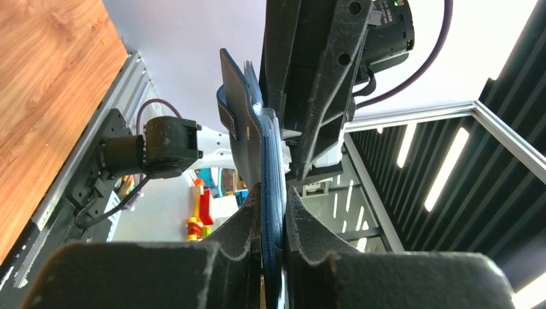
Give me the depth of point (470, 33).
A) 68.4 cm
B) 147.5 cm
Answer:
A)
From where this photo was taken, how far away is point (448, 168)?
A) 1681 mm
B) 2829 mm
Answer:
B)
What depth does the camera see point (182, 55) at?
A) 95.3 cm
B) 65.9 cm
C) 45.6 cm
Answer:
B)
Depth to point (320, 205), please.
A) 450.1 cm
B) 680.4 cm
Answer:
A)
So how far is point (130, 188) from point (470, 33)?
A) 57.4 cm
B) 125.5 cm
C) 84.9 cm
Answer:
C)
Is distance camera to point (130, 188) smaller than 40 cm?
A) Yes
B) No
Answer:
B)
